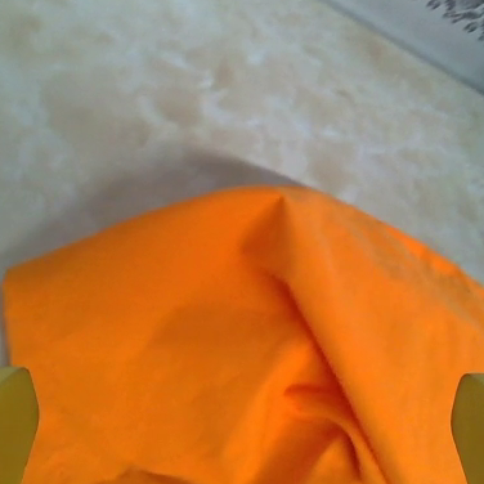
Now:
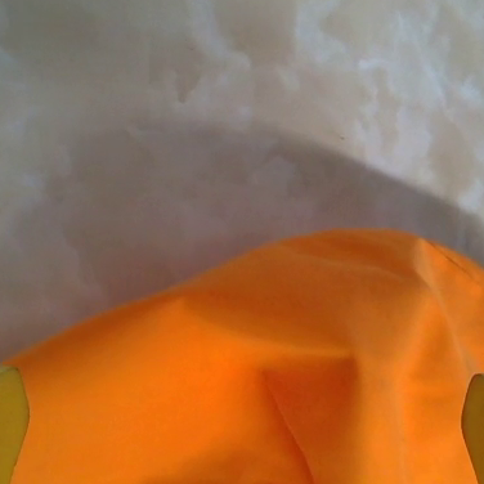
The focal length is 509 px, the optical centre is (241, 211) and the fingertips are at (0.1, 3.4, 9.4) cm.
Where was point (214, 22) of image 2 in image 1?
[153, 109]
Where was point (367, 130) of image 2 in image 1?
[260, 158]
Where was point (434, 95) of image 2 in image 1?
[304, 137]
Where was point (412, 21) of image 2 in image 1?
[279, 97]
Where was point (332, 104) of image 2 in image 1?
[233, 145]
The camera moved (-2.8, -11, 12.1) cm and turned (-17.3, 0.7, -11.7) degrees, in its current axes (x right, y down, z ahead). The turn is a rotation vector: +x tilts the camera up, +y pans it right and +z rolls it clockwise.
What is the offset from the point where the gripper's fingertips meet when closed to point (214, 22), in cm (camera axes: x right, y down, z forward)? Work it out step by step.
Same point in image 1: (153, 109)
Lens distortion: small
Corrected for the turn = (153, 109) rotated by (17.3, -0.7, 11.7) degrees = (178, -86)
Disparity in y = -86 − 22 = -108 px
Pixels from centre = -86 − 211 = -297 px
Depth = (focal length × move down − pixels from centre × move ahead) / disparity = (509 × (-11) − (-297) × 12.1) / (-108) = (-5599 − (-3593.7)) / (-108) = -2005.3 / (-108) = 18.6 cm
Right of the camera = (x − centre x) × depth / focal length = (214 − 241) × 18.6 / 509 = -1.0 cm
Down from the camera = (y − centre y) × depth / focal length = (22 − 211) × 18.6 / 509 = -6.9 cm
Offset = (right, down, depth) − fingertips = (-1.0, -6.9, 18.6) − (0.1, 3.4, 9.4) = (-1.1, -10.3, 9.2) cm
Is that point where the fingertips would close? no
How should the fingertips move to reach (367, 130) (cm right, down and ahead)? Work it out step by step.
Same point in image 1: (260, 158)
Lens distortion: small
Corrected for the turn = (260, 158) rotated by (17.3, -0.7, 11.7) degrees = (283, -1)
Disparity in y = -1 − 130 = -131 px
Pixels from centre = -1 − 211 = -212 px
Depth = (focal length × move down − pixels from centre × move ahead) / disparity = (509 × (-11) − (-212) × 12.1) / (-131) = (-5599 − (-2565.2)) / (-131) = -3033.8 / (-131) = 23.2 cm
Right of the camera = (x − centre x) × depth / focal length = (367 − 241) × 23.2 / 509 = 5.7 cm
Down from the camera = (y − centre y) × depth / focal length = (130 − 211) × 23.2 / 509 = -3.7 cm
Offset = (right, down, depth) − fingertips = (5.7, -3.7, 23.2) − (0.1, 3.4, 9.4) = (5.6, -7.1, 13.8) cm
Is that point where the fingertips would close? no
